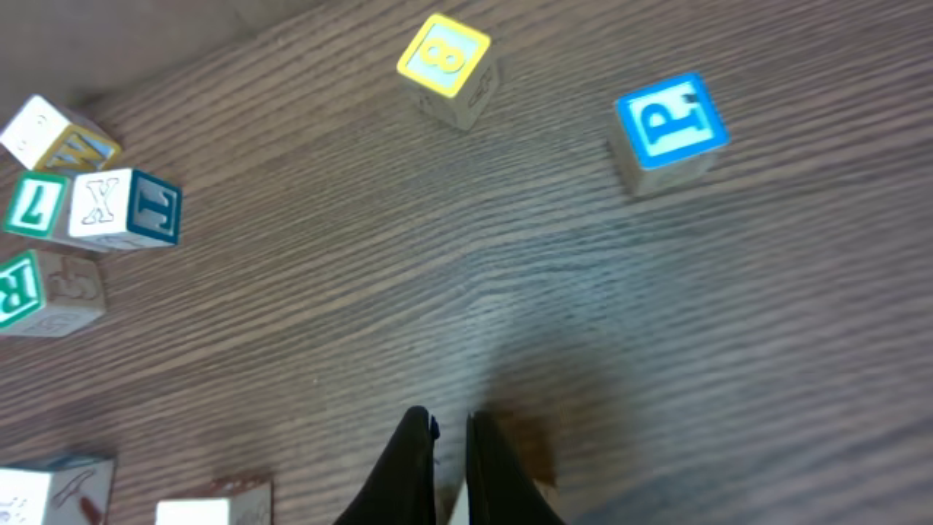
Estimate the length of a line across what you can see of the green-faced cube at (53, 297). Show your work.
True size ~ 4.0 cm
Edges: (53, 254), (53, 336)
Size in pixels = 336 - 254 = 82 px
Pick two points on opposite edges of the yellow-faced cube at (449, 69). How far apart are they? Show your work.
True size ~ 3.9 cm
Edges: (411, 44), (490, 96)
Size in pixels = sqrt((490 - 411)**2 + (96 - 44)**2) = 95 px
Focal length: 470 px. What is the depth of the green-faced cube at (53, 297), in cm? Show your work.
Depth = focal length * true size / size in pixels = 470 * 4.0 / 82 = 22.9 cm
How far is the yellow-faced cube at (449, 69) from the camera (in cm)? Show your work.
Depth = focal length * true size / size in pixels = 470 * 3.9 / 95 = 19.3 cm
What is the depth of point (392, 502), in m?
0.061
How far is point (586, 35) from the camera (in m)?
0.207
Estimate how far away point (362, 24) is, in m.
0.233
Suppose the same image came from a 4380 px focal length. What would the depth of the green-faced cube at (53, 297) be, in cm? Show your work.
Depth = focal length * true size / size in pixels = 4380 * 4.0 / 82 = 213.7 cm
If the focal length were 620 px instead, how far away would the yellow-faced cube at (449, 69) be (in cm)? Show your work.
Depth = focal length * true size / size in pixels = 620 * 3.9 / 95 = 25.5 cm
